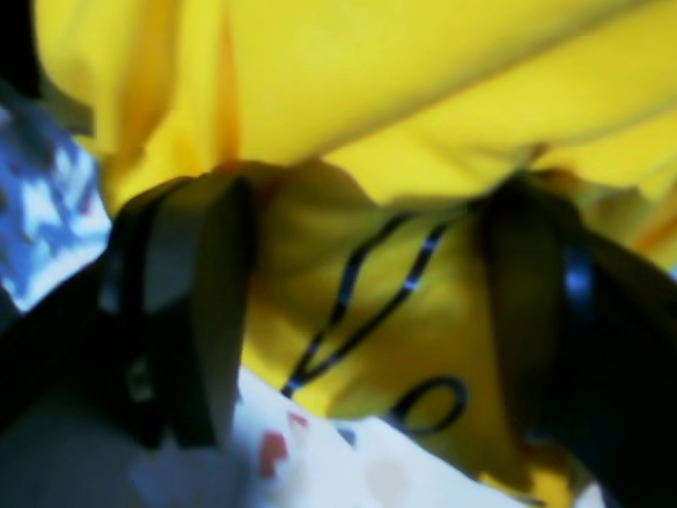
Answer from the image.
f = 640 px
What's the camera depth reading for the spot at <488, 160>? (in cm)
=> 8.4 centimetres
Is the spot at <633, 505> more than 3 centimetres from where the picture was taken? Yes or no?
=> yes
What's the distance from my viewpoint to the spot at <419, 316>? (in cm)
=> 10.5 centimetres
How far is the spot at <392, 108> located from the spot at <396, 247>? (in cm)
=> 2.5 centimetres
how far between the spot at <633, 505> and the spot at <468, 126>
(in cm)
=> 5.0 centimetres
